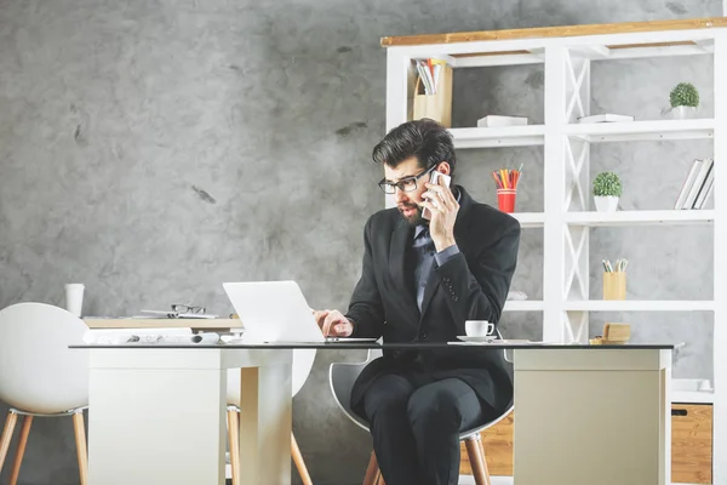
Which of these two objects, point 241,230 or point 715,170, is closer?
point 715,170

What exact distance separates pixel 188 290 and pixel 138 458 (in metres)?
2.51

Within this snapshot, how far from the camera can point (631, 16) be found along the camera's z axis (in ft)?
15.4

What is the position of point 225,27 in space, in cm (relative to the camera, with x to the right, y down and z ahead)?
(-67, -105, 521)

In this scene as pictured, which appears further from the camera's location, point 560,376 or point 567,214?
point 567,214

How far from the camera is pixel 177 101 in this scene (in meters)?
5.23

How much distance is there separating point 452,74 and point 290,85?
2.64 feet

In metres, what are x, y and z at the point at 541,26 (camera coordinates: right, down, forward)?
(0.80, -0.97, 4.79)

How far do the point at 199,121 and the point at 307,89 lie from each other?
565mm

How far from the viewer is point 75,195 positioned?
531 centimetres

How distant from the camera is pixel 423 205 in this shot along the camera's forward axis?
3.18 meters

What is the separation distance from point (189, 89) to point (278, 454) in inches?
99.5

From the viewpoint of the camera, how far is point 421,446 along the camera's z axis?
2840 mm

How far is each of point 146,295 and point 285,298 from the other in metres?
2.61

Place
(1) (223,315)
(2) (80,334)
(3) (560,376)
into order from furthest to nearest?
(1) (223,315) → (2) (80,334) → (3) (560,376)

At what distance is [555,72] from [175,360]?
2353 mm

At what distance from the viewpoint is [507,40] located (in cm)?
445

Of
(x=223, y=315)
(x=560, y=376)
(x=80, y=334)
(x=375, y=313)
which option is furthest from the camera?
(x=223, y=315)

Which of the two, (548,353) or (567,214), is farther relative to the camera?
(567,214)

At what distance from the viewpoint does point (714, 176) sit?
4.23m

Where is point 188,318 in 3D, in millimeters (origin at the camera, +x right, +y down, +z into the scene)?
(-758, 328, 4617)

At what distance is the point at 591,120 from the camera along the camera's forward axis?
4.39 meters

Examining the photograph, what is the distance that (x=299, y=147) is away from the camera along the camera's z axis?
16.6 feet
